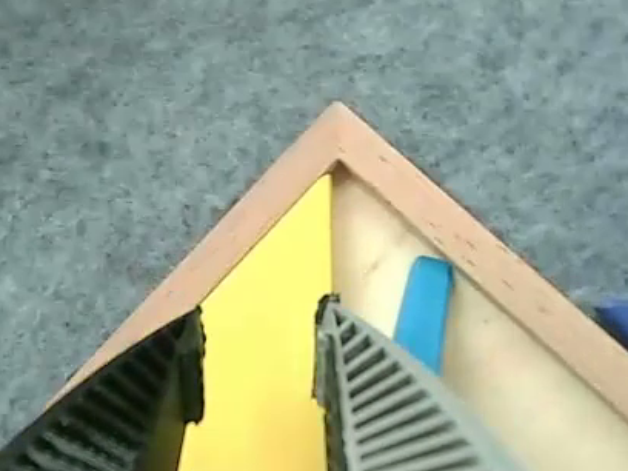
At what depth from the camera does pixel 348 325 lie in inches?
4.58

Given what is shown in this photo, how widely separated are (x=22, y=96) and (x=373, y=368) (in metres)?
0.118

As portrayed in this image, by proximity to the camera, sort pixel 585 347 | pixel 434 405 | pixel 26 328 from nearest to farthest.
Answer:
pixel 434 405 → pixel 585 347 → pixel 26 328

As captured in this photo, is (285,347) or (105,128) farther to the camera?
(105,128)

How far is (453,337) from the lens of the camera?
15.1cm

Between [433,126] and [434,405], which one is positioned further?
[433,126]

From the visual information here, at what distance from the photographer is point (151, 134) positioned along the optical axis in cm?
16.5

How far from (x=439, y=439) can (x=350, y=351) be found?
2.3 centimetres

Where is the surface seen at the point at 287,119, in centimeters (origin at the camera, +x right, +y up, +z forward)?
(-0.6, 2.7, 16.2)

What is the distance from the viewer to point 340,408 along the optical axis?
0.327ft

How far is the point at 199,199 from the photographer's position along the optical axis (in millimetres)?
162

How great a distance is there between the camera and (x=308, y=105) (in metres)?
0.162

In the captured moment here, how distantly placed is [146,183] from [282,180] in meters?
0.035

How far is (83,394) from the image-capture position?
0.100 meters

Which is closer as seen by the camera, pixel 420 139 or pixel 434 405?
pixel 434 405

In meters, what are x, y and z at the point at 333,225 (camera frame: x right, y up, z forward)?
(0.004, 0.002, 0.156)

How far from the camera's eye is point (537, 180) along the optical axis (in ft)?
0.507

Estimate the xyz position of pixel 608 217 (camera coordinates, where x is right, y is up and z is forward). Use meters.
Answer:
(0.061, 0.004, 0.152)

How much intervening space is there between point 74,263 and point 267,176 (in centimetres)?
5.3

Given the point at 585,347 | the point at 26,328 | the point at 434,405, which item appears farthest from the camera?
the point at 26,328

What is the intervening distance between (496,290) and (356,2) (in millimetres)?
73

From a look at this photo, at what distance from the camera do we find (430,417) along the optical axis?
0.096 m
